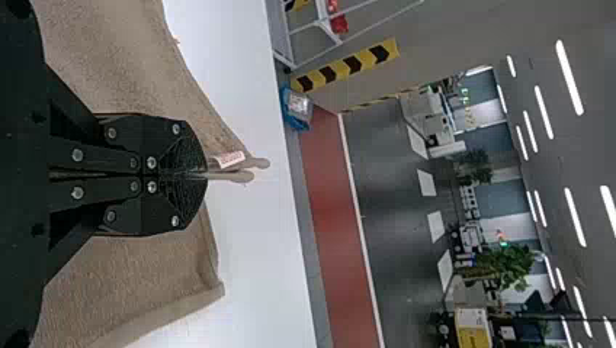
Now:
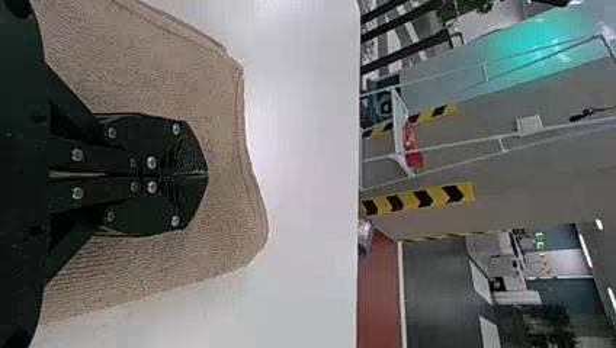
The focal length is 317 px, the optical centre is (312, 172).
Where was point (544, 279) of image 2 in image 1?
[469, 130]
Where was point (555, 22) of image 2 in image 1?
out of view
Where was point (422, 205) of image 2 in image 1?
[352, 71]
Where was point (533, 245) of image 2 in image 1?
[461, 102]
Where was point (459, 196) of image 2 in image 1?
[385, 55]
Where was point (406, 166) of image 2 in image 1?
[331, 32]
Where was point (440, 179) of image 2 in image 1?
[366, 41]
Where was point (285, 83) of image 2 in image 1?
out of view
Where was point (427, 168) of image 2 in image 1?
[353, 32]
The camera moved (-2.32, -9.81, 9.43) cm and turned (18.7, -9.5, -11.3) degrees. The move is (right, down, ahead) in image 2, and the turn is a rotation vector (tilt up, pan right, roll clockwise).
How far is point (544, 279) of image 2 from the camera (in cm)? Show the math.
In image 1: (469, 130)
Lens distortion: small
With the camera's turn undone = (469, 130) rotated by (-18.7, 9.5, 11.3) degrees = (542, 277)
Shift in x = 542 - 544 = -2 px, too small to triangulate
Depth ~ 1138.2 cm
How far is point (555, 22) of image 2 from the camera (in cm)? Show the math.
In image 1: out of view, so can't triangulate
Depth ~ 205.5 cm
